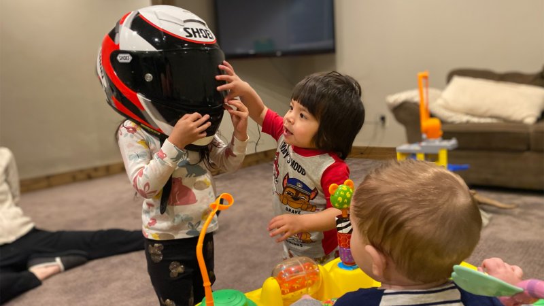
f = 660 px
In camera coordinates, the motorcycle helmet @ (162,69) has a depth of 4.7ft.
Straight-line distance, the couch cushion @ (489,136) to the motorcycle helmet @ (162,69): 8.4ft.
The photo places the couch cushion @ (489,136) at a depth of 11.8ft.
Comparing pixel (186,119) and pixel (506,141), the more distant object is pixel (506,141).
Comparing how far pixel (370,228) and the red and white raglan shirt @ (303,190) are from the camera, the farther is the red and white raglan shirt @ (303,190).
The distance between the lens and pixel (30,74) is 15.6ft.
